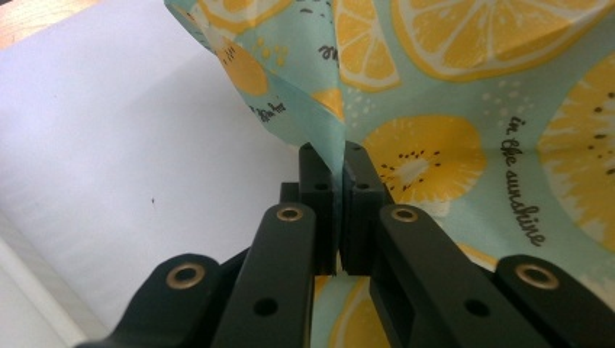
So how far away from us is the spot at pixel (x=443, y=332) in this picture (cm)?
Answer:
4.9 centimeters
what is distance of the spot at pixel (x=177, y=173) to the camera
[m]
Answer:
0.164 meters
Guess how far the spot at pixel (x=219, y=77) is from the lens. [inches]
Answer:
7.6 inches
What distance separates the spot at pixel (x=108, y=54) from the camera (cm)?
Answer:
18.9 centimeters
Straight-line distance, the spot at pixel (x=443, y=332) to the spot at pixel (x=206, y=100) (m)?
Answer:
0.173 meters
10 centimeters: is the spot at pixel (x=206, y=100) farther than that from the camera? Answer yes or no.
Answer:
yes
